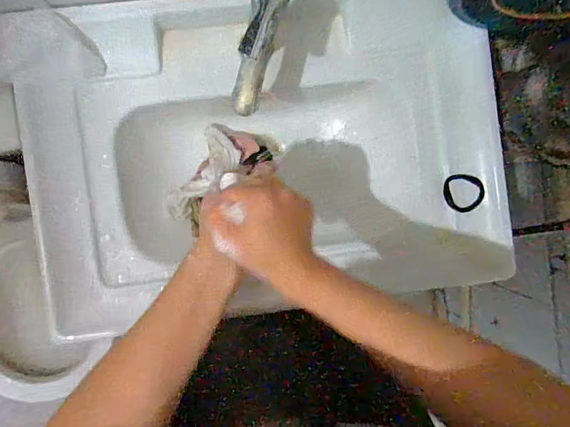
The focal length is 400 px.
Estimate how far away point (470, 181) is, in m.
0.531
